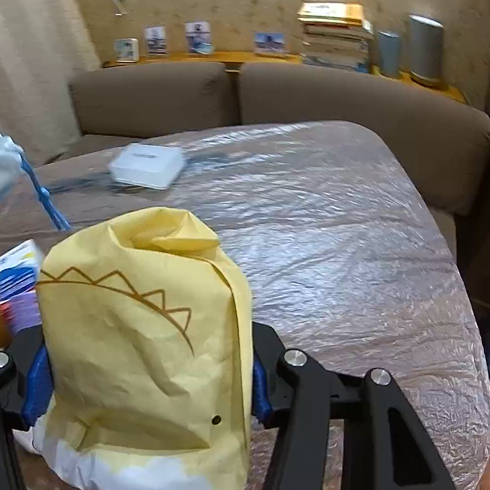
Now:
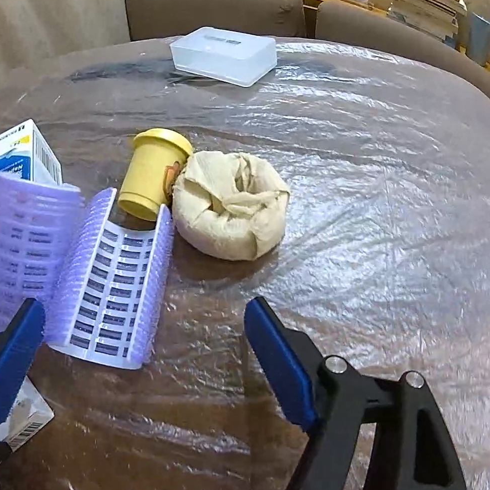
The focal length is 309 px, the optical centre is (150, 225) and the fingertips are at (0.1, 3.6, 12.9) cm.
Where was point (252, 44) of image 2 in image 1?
[164, 157]
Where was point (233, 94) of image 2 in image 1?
[156, 196]
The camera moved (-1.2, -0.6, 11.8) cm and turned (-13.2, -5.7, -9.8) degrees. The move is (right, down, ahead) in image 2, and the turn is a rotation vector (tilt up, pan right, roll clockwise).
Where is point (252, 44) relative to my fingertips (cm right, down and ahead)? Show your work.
In image 1: (164, 157)
Lens distortion: too large to triangulate
Depth by eye ≈ 20.8 cm
Right of the camera ≈ 8.2 cm
Down from the camera ≈ -14.6 cm
Offset = (right, down, depth) - fingertips = (8.2, -14.6, 20.8) - (0.1, 3.6, 12.9) = (8.1, -18.2, 7.9) cm
Would closing now pinch that exact spot? no
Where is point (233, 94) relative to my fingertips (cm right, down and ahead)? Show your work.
In image 1: (156, 196)
Lens distortion: too large to triangulate
Depth by eye ≈ 22.0 cm
Right of the camera ≈ 6.6 cm
Down from the camera ≈ -10.3 cm
Offset = (right, down, depth) - fingertips = (6.6, -10.3, 22.0) - (0.1, 3.6, 12.9) = (6.5, -13.9, 9.1) cm
Would closing now pinch that exact spot? no
